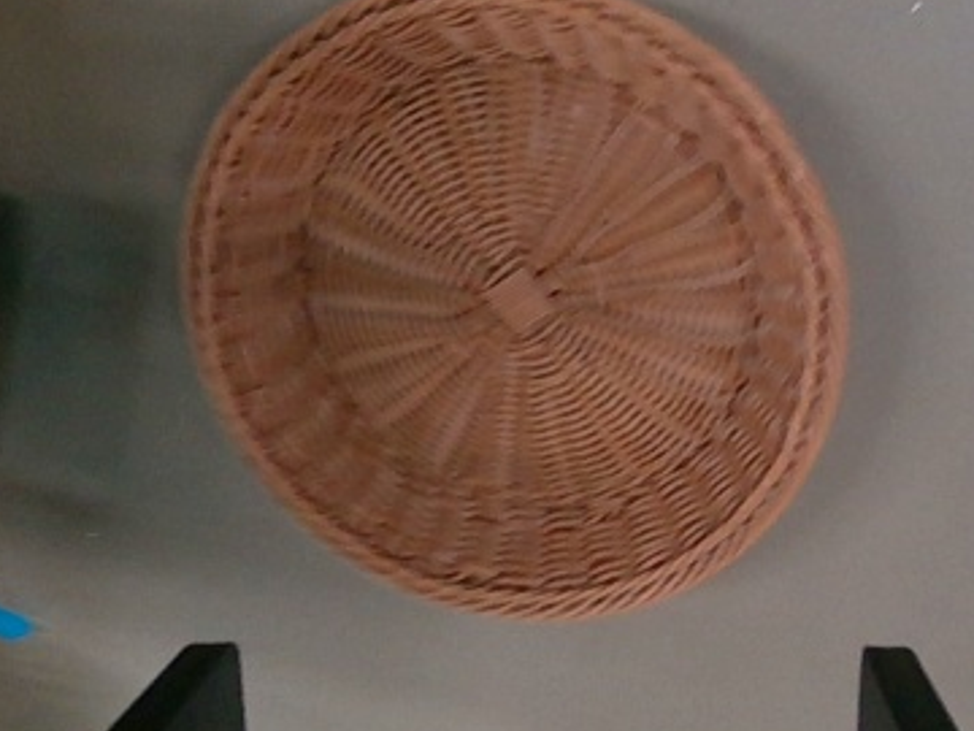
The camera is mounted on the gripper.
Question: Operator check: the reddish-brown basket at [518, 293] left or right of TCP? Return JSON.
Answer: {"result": "left"}

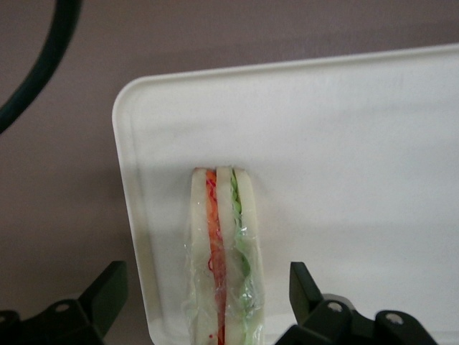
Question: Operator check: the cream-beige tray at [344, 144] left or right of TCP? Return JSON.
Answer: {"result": "right"}

